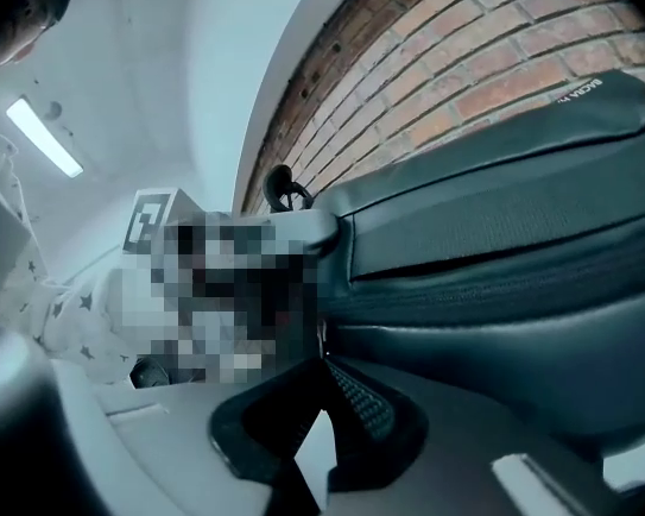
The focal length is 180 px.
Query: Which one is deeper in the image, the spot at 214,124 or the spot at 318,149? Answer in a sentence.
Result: Of the two, the spot at 318,149 and the spot at 214,124, the farther is the spot at 214,124.
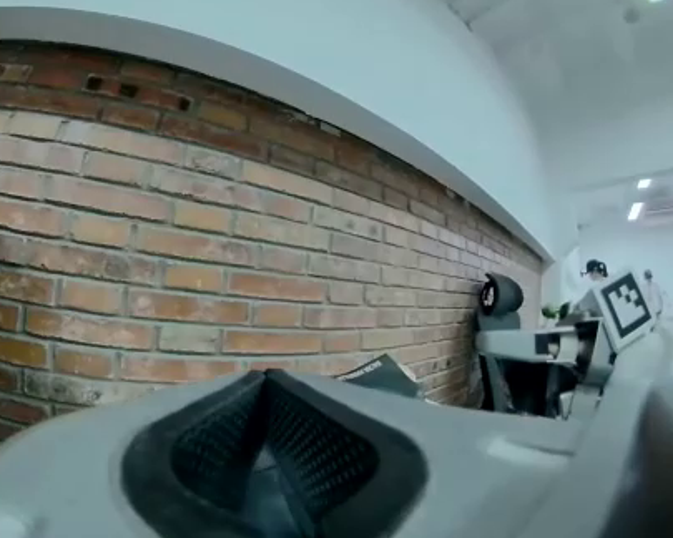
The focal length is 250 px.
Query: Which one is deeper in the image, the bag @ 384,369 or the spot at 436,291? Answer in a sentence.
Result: Of the two, the spot at 436,291 and the bag @ 384,369, the farther is the spot at 436,291.
